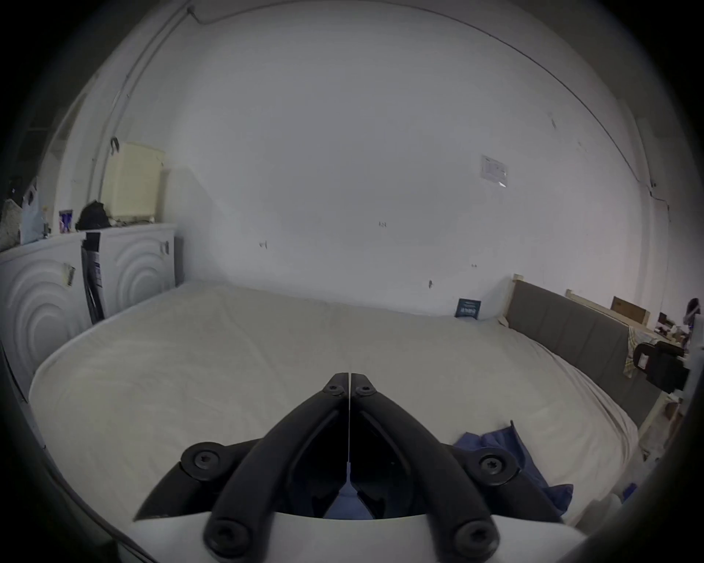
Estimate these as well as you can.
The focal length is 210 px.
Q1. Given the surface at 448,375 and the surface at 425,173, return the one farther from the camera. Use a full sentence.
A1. Comparing how far the surface at 448,375 and the surface at 425,173 are from the camera, the farther is the surface at 425,173.

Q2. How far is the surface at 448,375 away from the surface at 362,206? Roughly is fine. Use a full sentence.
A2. distance from the surface at 448,375 to the surface at 362,206 is roughly 889 mm

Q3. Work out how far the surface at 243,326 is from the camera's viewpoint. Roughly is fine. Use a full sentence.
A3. The surface at 243,326 lies at roughly 672 mm from the camera.

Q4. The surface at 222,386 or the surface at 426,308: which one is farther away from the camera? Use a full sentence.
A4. Between the surface at 222,386 and the surface at 426,308, the object deeper in the scene is the surface at 426,308.

